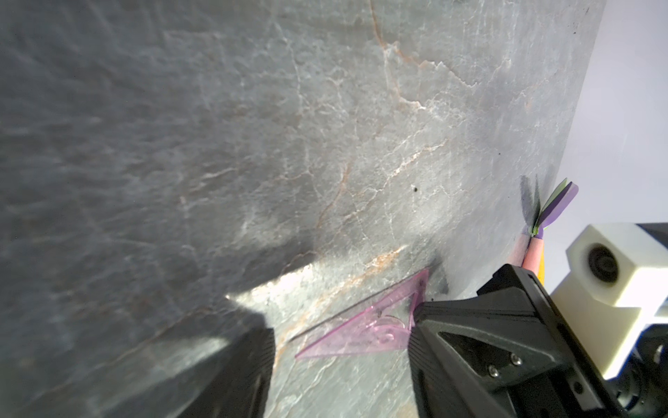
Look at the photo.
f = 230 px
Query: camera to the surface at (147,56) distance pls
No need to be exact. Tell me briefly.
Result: The estimated depth of the surface at (147,56) from the camera is 6 centimetres.
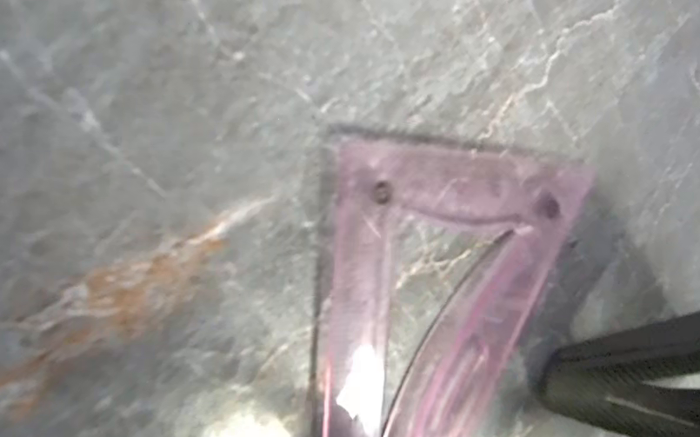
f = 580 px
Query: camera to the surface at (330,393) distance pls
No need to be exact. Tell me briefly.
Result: The estimated depth of the surface at (330,393) from the camera is 11 centimetres.
